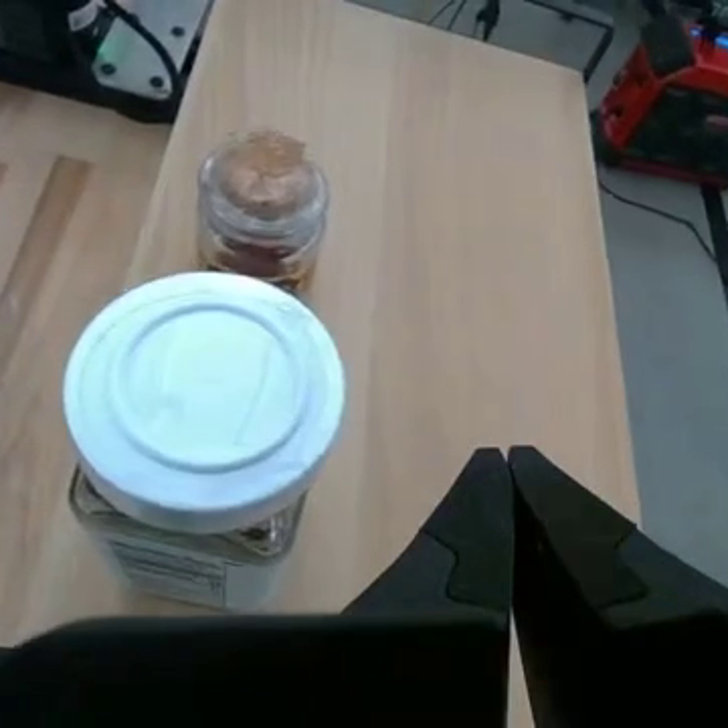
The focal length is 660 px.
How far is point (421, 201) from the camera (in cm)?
29.1
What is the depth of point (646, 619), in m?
0.06
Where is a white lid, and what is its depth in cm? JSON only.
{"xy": [205, 367], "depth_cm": 11.3}
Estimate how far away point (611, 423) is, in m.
0.26
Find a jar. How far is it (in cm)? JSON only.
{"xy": [263, 191], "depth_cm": 19.5}
